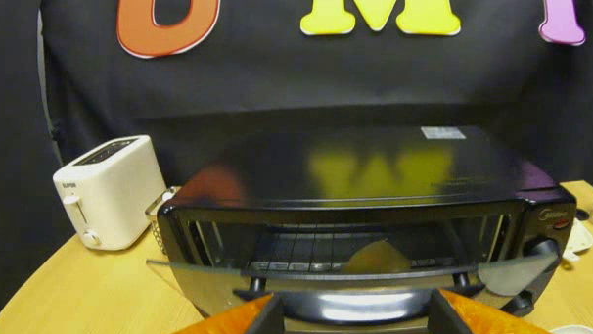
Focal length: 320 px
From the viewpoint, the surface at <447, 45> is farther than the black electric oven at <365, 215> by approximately 31.8 cm.
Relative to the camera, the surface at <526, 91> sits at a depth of 51.2 cm.
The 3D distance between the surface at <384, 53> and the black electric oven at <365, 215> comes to 44.9 cm.
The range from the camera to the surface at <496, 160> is 22.6 cm.
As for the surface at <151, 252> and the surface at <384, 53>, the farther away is the surface at <384, 53>.
